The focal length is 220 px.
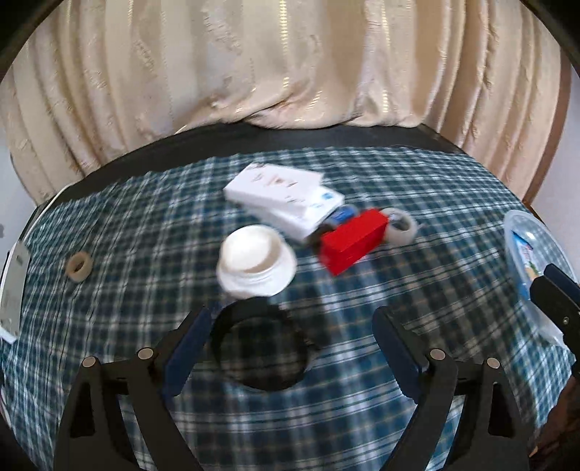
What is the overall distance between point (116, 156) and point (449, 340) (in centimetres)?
63.6

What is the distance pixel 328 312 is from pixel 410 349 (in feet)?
0.307

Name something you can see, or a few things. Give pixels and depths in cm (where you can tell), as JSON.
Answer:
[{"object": "white card", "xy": [15, 290]}, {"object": "red block", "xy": [353, 241], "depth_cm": 16.4}, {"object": "tape roll", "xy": [401, 228], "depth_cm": 21.1}, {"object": "white cap", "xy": [256, 266], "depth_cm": 16.4}, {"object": "black ring", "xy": [261, 348]}, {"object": "small tan ring", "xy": [78, 266]}]

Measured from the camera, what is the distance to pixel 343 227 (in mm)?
173

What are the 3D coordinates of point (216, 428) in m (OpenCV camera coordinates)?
(-0.047, 0.119, 0.102)

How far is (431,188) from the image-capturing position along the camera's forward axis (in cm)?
26.8

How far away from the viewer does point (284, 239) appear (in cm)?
20.7

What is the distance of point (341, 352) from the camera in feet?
0.456

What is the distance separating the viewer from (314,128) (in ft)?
1.295

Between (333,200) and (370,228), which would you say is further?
(333,200)

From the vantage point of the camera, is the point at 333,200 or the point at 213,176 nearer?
the point at 333,200

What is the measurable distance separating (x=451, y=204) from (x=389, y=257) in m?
0.158

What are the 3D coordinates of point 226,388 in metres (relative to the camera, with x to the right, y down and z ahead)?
(-0.043, 0.096, 0.122)

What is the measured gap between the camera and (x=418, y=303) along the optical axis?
160 mm

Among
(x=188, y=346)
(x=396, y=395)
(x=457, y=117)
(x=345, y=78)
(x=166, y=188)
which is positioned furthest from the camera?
(x=457, y=117)

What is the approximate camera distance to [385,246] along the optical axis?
0.200m

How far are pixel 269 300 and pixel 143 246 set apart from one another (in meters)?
0.154

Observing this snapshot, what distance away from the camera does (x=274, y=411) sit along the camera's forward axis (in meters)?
0.113
